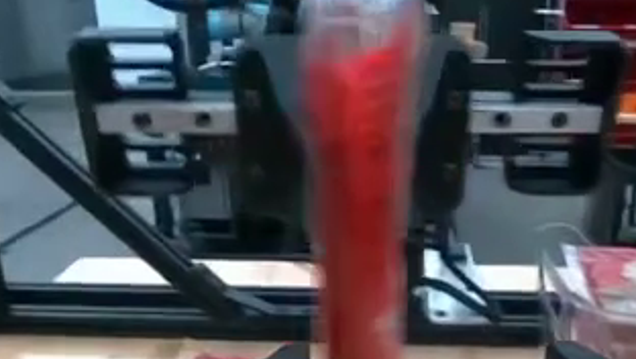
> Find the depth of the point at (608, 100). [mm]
229 millimeters
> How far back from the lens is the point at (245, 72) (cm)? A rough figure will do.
21 centimeters
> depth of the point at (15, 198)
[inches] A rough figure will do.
155 inches
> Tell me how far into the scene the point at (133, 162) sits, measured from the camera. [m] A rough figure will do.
0.24 meters
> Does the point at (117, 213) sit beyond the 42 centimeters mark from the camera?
Yep
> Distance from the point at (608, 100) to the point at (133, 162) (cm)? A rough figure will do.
17 centimeters
